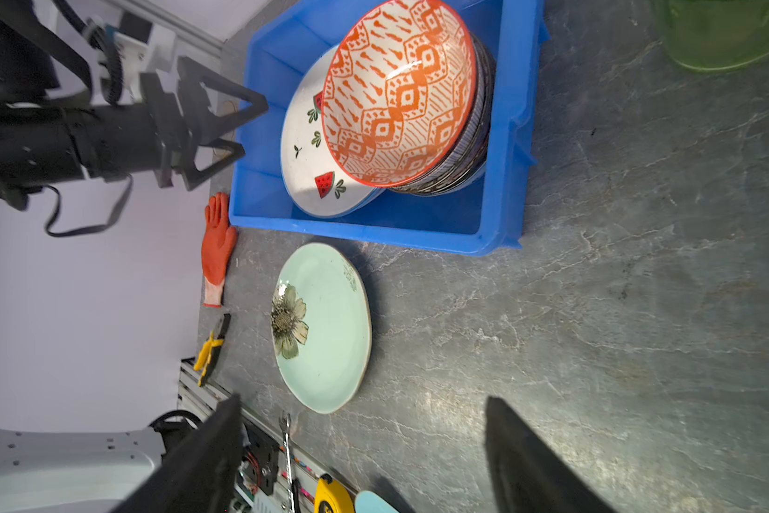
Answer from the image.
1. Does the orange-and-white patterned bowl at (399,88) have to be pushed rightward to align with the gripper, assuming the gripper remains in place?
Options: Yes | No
No
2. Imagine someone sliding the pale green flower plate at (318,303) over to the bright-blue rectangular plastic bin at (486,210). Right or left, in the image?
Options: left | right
right
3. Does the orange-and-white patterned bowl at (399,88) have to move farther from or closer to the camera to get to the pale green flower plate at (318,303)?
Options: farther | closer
farther
